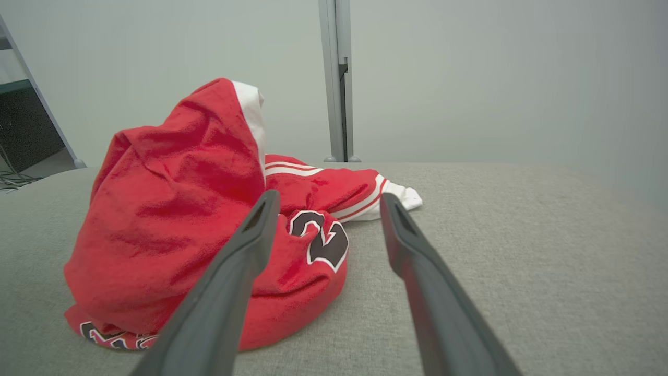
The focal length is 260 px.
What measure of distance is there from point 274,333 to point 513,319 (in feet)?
0.544

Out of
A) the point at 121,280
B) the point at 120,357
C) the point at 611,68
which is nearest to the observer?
the point at 121,280

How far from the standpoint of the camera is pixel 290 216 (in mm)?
218

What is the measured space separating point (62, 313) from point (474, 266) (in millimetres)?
353

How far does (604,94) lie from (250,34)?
815 mm

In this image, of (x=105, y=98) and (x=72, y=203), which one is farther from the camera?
(x=105, y=98)

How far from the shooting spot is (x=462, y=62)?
0.557 m

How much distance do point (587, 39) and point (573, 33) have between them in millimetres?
34

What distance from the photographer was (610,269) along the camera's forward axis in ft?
0.662

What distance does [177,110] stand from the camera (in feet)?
0.626

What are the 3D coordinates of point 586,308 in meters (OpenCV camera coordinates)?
(0.185, 0.090, 0.175)

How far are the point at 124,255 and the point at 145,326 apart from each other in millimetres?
51

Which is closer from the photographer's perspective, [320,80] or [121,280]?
[121,280]

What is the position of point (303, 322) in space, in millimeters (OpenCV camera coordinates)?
(-20, 94, 173)

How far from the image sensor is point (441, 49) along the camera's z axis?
1.809 ft

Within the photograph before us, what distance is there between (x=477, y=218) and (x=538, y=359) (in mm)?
141

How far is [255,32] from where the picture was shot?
595 mm

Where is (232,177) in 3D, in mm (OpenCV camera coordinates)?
(-74, -6, 190)

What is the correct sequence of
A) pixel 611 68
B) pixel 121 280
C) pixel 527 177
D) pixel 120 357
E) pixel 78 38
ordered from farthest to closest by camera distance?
pixel 78 38
pixel 611 68
pixel 527 177
pixel 120 357
pixel 121 280

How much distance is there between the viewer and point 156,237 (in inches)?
6.25

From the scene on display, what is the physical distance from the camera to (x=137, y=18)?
0.618 m

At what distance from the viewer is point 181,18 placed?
60.4 cm
